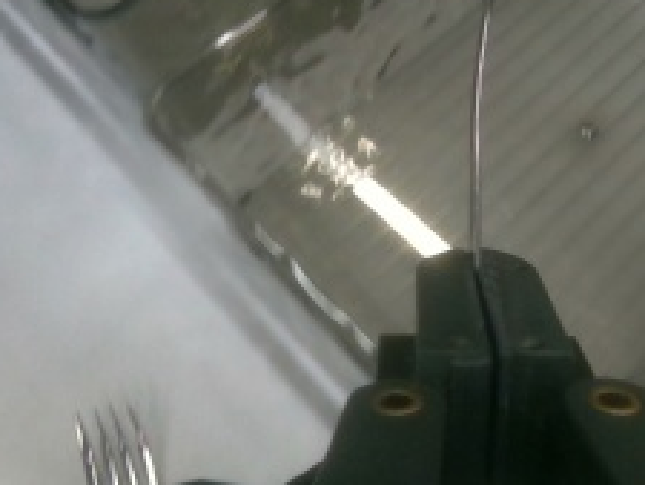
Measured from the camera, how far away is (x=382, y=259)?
0.23 meters

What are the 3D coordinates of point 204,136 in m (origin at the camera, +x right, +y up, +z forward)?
(-0.035, 0.033, 0.201)

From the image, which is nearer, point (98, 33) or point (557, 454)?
point (557, 454)

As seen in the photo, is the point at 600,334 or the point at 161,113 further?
the point at 600,334

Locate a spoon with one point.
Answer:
(477, 96)

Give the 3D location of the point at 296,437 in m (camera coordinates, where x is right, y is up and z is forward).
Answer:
(-0.008, -0.068, 0.218)

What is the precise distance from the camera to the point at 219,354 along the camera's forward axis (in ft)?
0.76

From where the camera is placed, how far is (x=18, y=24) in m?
0.29

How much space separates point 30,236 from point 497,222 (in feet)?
0.59

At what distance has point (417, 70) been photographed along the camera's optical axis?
0.26 meters

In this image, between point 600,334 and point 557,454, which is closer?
point 557,454

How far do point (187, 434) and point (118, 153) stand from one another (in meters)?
0.12

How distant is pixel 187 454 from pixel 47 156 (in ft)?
0.44

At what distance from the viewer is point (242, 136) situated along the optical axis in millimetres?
218

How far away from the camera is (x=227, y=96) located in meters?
0.20

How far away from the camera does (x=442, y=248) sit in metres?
0.23

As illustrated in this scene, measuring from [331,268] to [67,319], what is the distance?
0.10 meters

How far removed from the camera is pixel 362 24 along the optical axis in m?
0.22
